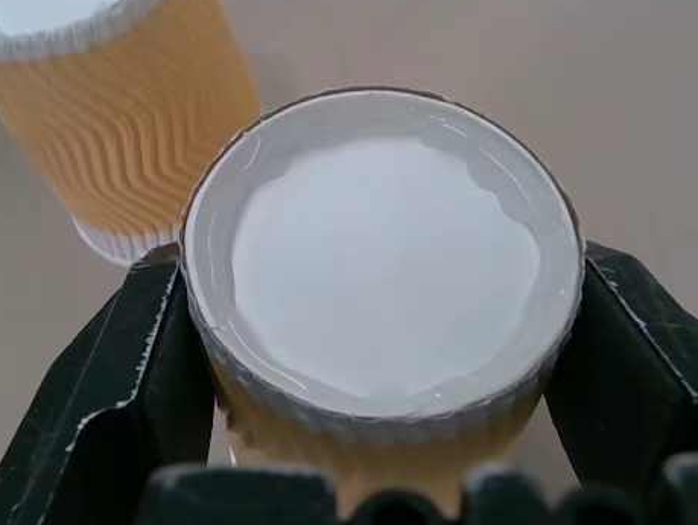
depth reading for the surface at 361,405 (centimetres) ... 6.7
the surface at 548,335 depth (centimetres) ... 7.1
measured depth of the surface at 20,52 (centimetres) ... 11.1
measured depth of the surface at 352,335 (centimetres) ... 7.3
distance camera to the surface at 230,299 (centimetres) ... 7.4
depth of the surface at 449,463 (centimetres) ... 7.2
